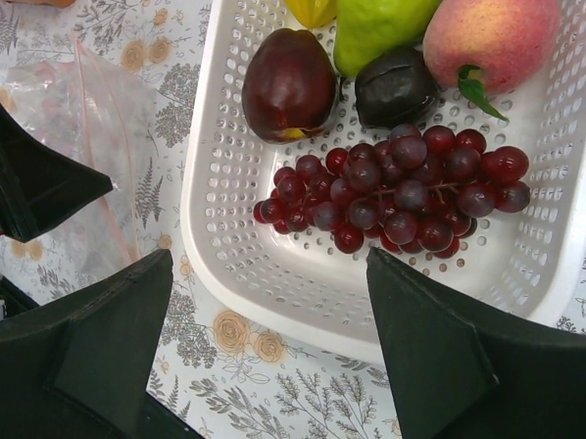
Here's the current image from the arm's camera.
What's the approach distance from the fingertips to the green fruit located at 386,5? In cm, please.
17.4 centimeters
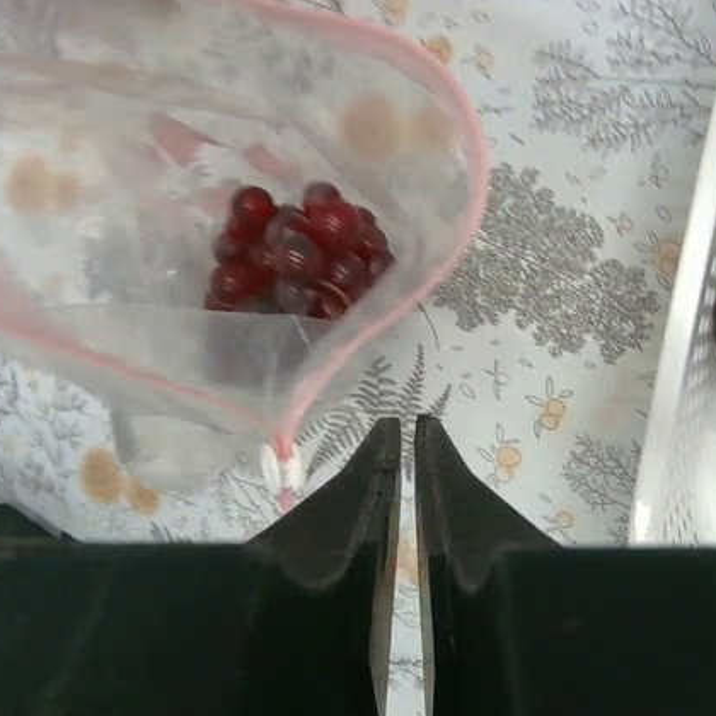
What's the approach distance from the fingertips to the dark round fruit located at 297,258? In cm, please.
12.3 centimeters
